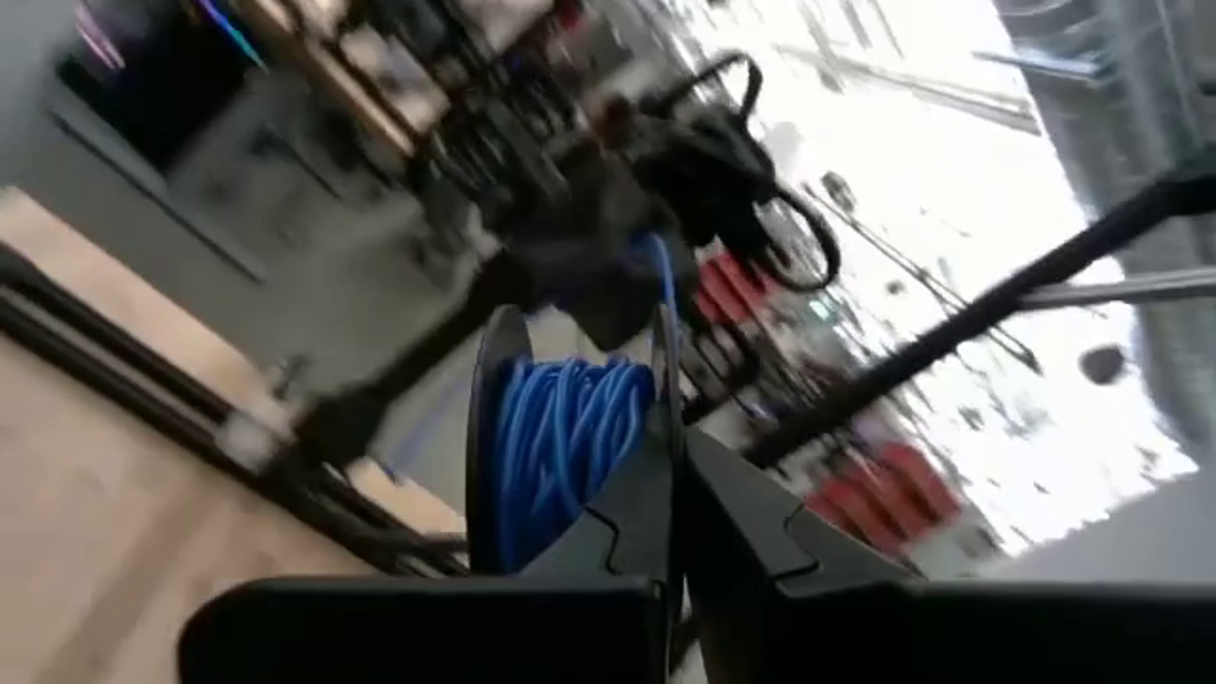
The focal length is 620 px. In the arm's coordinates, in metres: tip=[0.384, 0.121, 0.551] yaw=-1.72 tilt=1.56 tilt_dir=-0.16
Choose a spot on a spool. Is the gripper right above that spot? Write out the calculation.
Spool: pixel (567, 441)
Going straight down, the gripper lands: below the picture
Error right in the picture ≈ -0.012 m
Error up in the picture ≈ 0.006 m
Picture right, in the arm's axes = (cos(yaw), sin(yaw)) = (cos(-1.72), sin(-1.72)) = (-0.149, -0.989)
Picture up, in the arm's axes = (-sin(yaw), cos(yaw)) = (0.989, -0.149)
Move = error right × picture right + error up × picture up = -0.012 × (-0.149, -0.989) + 0.006 × (0.989, -0.149) = (0.008, 0.011) m
Goal = tip + move = (0.384, 0.121) + (0.008, 0.011) = (0.392, 0.132) m
Distance to move = √(0.008² + 0.011²) = 0.014 m
Lined up (within 0.02 m)? 0.014 < 0.02, so yes
